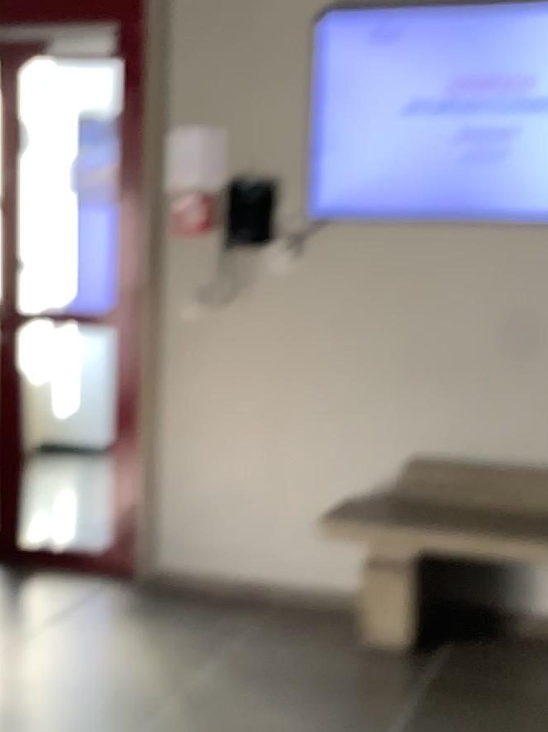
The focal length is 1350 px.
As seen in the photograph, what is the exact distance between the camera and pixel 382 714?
13.3ft

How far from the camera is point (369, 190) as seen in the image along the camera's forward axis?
16.4 feet

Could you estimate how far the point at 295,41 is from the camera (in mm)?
5115

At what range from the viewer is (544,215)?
4809mm

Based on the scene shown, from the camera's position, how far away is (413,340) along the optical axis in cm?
506

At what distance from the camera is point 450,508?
4890 mm

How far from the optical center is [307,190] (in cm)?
506

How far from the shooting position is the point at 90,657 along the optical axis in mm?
4458
